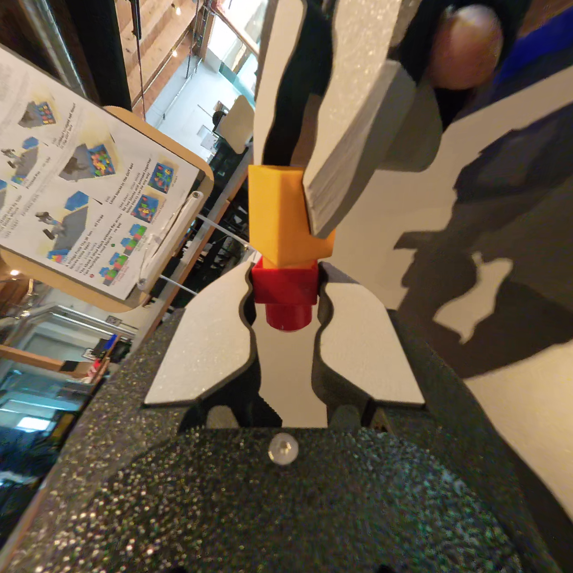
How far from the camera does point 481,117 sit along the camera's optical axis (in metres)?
0.212

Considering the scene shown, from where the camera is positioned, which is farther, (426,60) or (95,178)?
(95,178)

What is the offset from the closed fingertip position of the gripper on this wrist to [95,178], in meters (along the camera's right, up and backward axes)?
(-0.338, 0.180, -0.285)

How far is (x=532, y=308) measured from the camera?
123mm

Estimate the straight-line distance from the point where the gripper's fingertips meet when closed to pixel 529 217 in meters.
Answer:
0.149

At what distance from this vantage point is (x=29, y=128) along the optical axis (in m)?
0.401

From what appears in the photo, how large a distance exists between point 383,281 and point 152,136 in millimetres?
491

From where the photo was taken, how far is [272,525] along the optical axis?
4.0 centimetres

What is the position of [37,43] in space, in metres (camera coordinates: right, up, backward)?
(-2.581, 2.519, -2.491)

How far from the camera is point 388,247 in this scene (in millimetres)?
223

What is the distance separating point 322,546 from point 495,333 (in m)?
0.142

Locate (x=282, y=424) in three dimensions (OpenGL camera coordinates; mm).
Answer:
(-4, -125, -218)

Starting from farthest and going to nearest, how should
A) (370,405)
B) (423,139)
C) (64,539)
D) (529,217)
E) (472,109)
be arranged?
(472,109) > (529,217) > (423,139) > (370,405) > (64,539)

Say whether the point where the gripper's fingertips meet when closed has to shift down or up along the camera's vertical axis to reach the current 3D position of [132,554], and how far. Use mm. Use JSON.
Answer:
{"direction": "down", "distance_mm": 53}

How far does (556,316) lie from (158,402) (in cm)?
17.0

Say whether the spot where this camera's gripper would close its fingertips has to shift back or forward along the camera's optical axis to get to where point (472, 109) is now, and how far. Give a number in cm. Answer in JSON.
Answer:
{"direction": "forward", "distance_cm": 8.2}

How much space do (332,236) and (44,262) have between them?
0.522 m

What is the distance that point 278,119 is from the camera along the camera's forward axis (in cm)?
10.6

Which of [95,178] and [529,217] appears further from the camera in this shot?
[95,178]

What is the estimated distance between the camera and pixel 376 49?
0.066 meters

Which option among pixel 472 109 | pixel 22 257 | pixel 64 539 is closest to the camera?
pixel 64 539

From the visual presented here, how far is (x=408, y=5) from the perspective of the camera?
60 mm

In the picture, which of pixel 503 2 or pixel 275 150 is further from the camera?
pixel 275 150

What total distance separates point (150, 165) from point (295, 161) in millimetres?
429

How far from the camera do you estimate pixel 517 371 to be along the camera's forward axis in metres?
0.116

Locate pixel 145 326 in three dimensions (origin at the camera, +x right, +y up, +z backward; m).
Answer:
(-1.008, -0.283, -1.719)

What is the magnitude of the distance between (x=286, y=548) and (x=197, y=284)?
1874 millimetres
